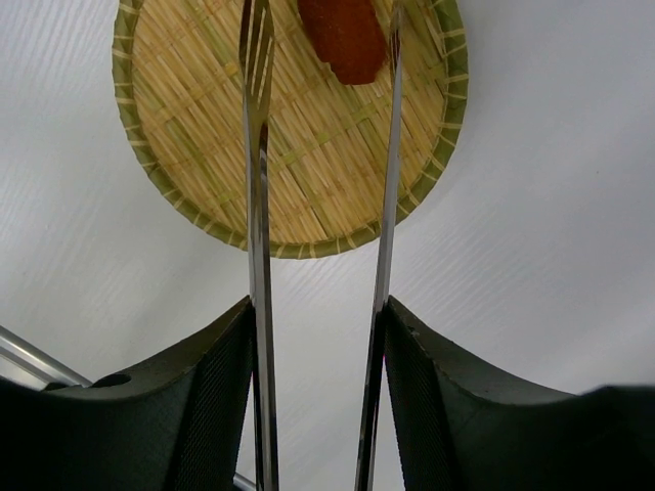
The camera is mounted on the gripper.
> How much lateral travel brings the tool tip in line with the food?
Right: 1.2cm.
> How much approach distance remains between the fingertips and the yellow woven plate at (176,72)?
~12.3cm.
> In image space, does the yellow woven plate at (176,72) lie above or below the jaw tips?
Above.
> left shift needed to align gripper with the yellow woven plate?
Yes.
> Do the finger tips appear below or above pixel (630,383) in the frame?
Above.
